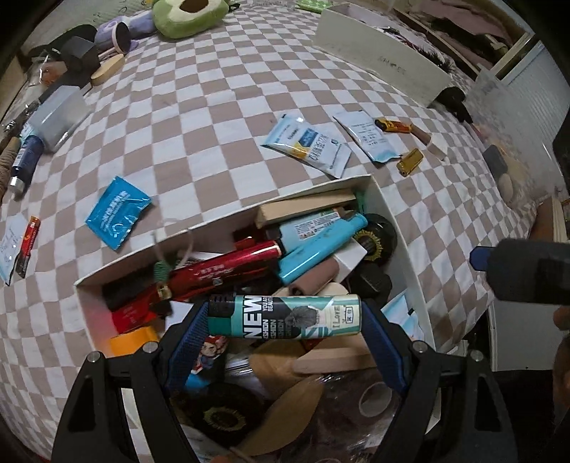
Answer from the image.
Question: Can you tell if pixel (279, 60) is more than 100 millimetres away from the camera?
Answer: Yes

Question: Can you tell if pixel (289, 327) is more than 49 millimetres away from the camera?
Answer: Yes

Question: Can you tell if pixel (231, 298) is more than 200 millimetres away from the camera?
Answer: No

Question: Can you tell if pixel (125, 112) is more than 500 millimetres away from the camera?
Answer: No

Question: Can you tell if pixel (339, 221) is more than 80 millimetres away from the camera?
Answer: Yes

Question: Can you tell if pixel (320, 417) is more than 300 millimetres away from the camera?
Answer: No

